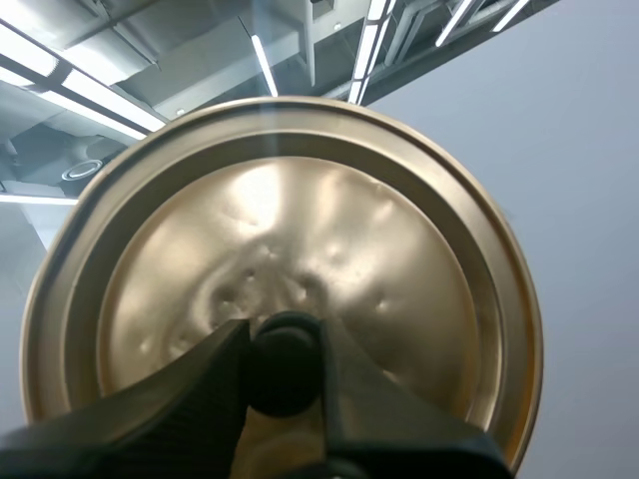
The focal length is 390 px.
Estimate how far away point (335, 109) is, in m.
0.148
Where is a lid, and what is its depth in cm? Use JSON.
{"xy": [263, 207], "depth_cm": 14.9}
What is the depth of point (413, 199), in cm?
14.9
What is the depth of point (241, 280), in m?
0.143
